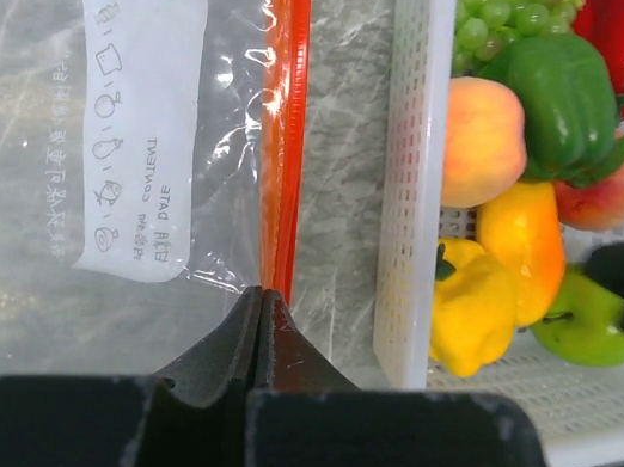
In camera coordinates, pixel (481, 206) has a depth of 338 millimetres.
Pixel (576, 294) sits 343 millimetres from the camera.
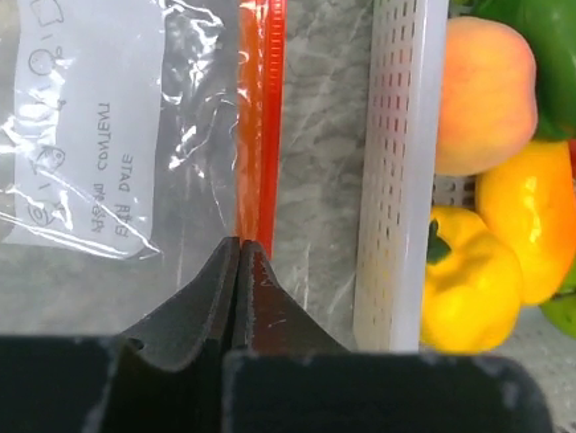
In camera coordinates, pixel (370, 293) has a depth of 290 millimetres.
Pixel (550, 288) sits 309 millimetres from the camera.
